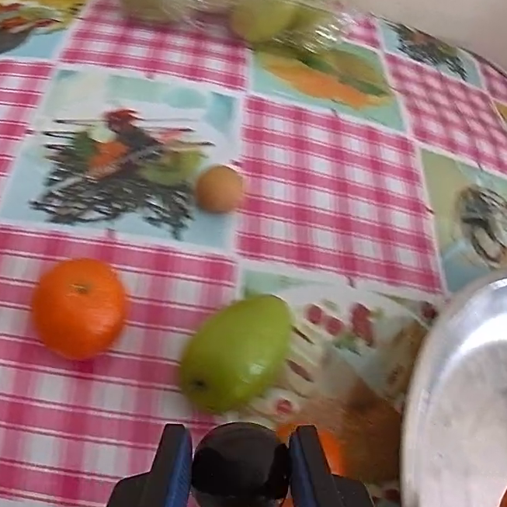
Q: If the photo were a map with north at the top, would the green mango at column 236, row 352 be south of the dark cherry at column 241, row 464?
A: no
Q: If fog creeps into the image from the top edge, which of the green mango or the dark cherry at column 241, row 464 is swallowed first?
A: the green mango
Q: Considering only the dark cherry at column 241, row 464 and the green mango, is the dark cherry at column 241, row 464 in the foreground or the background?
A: the foreground
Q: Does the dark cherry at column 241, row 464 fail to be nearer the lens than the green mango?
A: no
